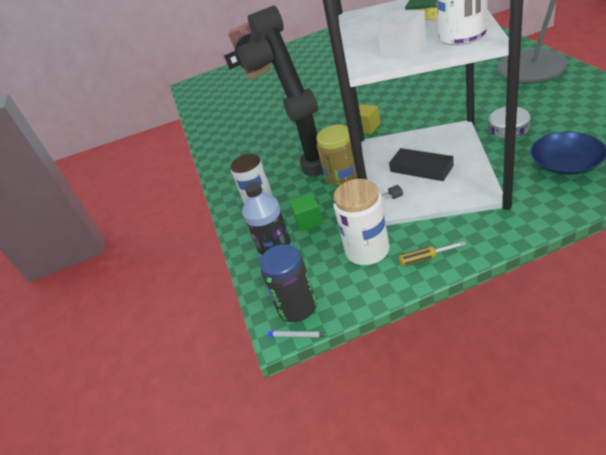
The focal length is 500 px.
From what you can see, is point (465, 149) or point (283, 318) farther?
point (465, 149)

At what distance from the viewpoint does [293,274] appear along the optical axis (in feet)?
2.591

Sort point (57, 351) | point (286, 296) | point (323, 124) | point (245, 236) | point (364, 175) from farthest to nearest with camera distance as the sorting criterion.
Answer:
point (57, 351), point (323, 124), point (245, 236), point (364, 175), point (286, 296)

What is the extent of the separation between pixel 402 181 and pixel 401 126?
238 mm

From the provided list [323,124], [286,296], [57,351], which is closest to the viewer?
[286,296]

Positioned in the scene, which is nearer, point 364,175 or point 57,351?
point 364,175

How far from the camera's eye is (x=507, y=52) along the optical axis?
75.2 centimetres

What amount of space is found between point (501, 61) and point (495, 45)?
24.78 inches

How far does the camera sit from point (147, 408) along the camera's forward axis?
185.2 cm

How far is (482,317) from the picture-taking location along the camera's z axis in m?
1.812

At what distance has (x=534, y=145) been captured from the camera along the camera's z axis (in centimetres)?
101.8

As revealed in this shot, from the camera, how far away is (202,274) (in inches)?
91.41

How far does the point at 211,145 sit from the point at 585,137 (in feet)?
2.970

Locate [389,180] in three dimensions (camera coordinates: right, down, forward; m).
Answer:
(0.186, -0.101, 1.072)

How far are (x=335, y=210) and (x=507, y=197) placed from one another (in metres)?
0.326

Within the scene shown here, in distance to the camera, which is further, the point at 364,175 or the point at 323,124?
the point at 323,124

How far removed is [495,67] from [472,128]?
1.042 feet

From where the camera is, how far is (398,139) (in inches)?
46.30

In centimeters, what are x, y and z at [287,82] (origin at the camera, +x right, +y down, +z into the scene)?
(-3.3, -30.4, 105.0)

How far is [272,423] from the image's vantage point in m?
1.694

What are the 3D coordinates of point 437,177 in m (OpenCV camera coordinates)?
(0.276, -0.102, 1.028)

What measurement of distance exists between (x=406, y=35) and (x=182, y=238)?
198.1 cm

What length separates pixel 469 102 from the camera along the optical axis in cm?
113.1
